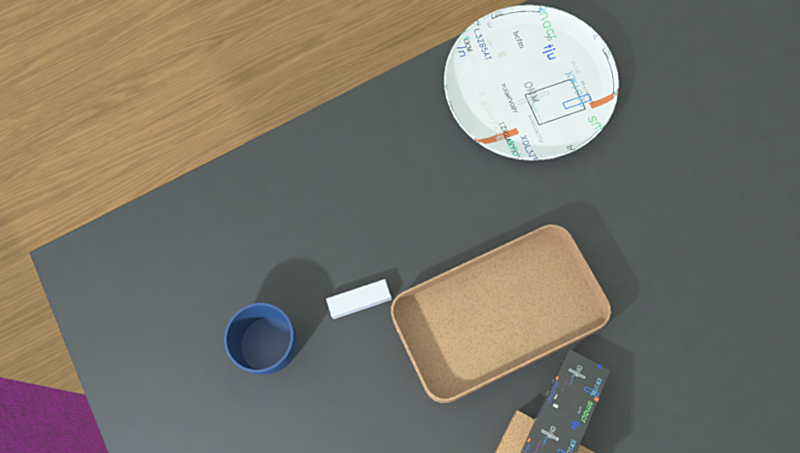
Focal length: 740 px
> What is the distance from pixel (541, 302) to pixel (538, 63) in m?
0.275 m
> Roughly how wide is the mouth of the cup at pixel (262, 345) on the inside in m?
0.063 m
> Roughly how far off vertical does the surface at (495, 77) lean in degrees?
90°
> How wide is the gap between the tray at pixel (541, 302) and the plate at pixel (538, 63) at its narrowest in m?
0.077 m
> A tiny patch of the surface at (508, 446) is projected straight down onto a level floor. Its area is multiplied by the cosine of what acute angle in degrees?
0°
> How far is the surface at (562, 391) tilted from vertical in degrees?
74°
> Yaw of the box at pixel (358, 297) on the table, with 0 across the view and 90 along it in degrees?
18°
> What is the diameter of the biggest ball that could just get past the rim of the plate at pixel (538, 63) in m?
0.188 m
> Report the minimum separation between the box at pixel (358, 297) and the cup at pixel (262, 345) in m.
0.039 m
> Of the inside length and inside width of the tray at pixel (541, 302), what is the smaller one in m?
0.112 m
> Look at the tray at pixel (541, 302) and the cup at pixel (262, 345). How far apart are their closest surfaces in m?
0.096 m
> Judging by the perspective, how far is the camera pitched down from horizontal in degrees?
72°
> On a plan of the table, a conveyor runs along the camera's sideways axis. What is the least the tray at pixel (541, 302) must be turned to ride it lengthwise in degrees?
25°
